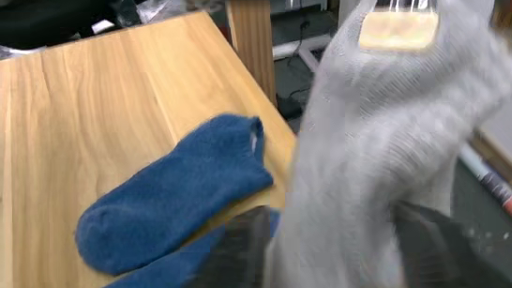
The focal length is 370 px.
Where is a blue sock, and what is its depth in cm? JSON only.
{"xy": [141, 221], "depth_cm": 26.8}
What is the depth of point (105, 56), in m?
0.42
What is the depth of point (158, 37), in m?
0.44
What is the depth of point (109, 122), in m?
0.36
